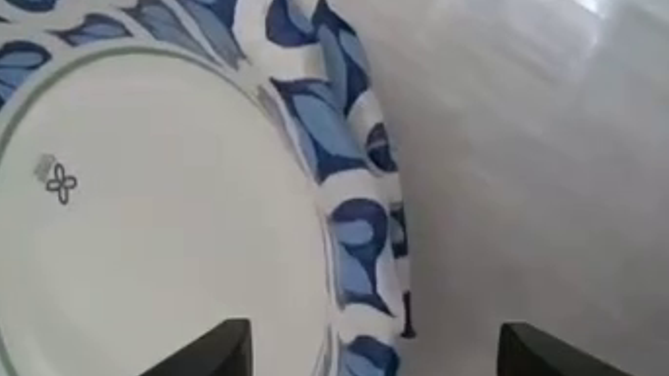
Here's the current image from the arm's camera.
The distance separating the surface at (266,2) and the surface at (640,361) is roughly 128 mm.
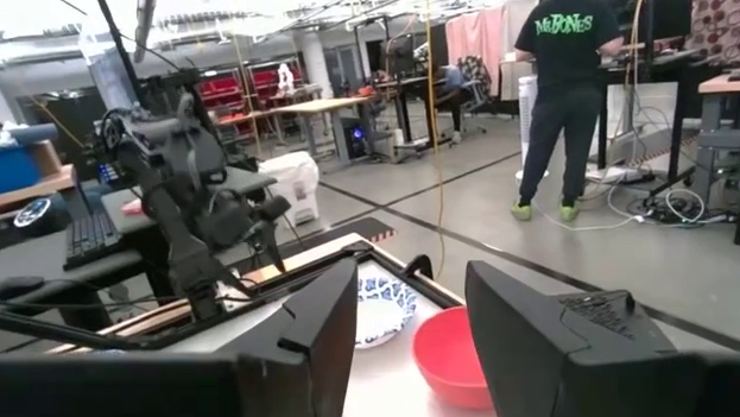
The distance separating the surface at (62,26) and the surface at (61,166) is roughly 2555 mm.
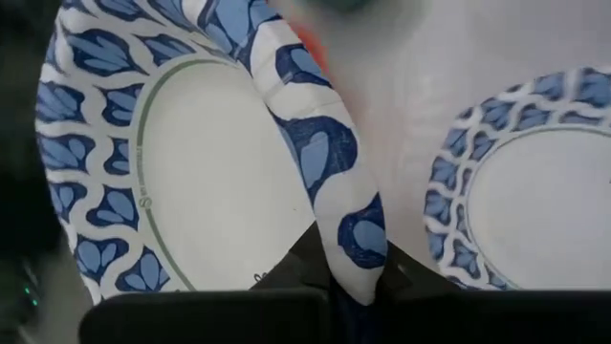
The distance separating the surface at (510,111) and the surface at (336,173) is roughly 259 mm.
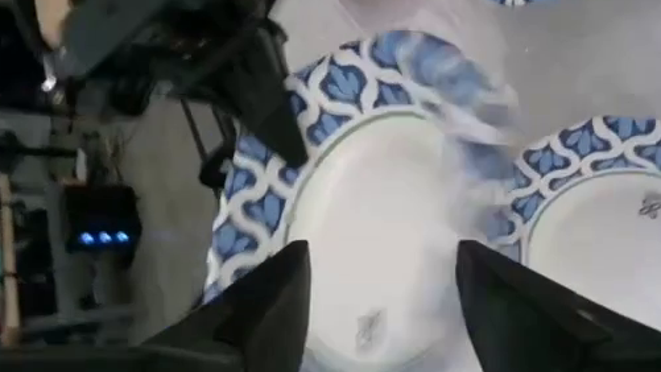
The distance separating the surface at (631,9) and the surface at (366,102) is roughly 208 mm.
